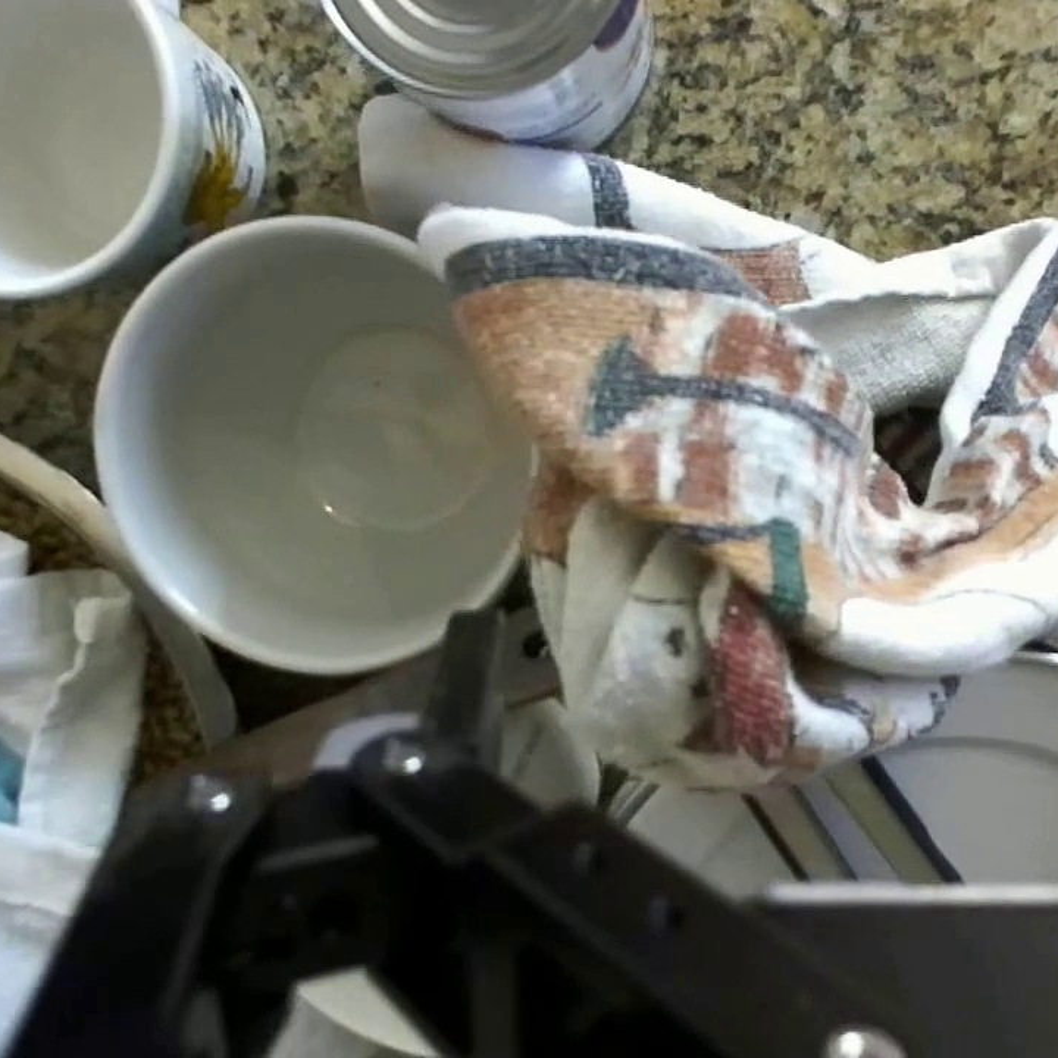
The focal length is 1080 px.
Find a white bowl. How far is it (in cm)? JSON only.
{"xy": [315, 460], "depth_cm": 35.1}
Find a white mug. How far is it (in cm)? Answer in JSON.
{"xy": [40, 134], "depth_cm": 28.1}
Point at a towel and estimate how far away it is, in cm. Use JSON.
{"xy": [764, 622], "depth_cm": 19.0}
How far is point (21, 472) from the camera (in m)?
0.304
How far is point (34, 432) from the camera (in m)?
0.371
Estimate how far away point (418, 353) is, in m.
0.343
